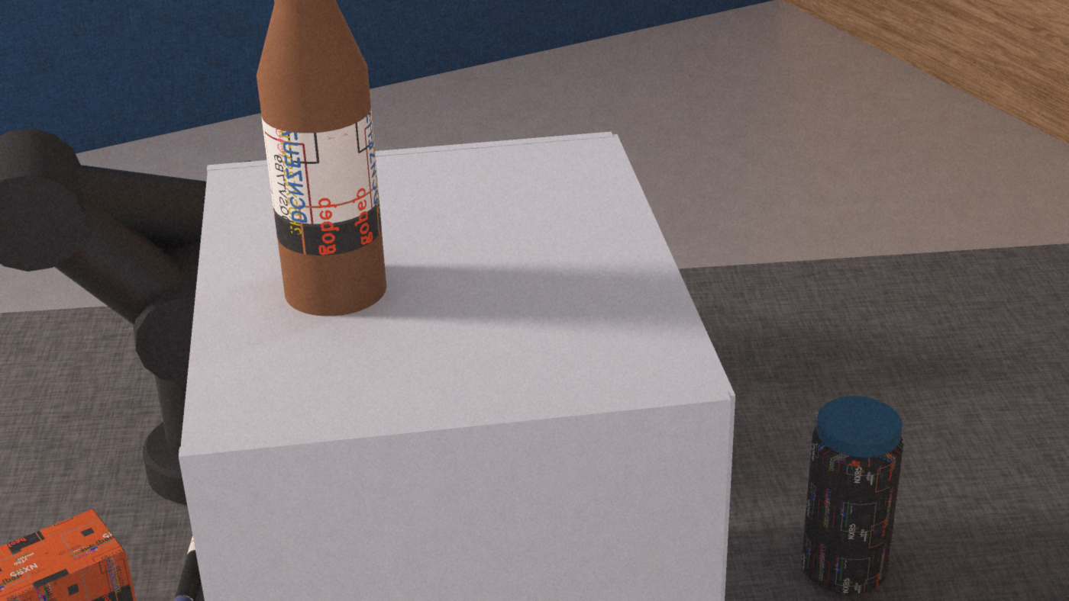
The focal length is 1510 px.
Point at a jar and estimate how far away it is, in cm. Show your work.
Position in the image: (852, 494)
Edge pixels: (807, 491), (895, 498)
Size in the image = sqrt((895 - 807)^2 + (498 - 491)^2) = 88 px
Actual size: about 6.6 cm
Depth = focal length * actual size / size in the image = 1510 * 6.6 / 88 = 113.2 cm
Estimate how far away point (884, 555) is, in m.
1.177
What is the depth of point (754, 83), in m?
4.301
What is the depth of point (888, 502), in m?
1.146
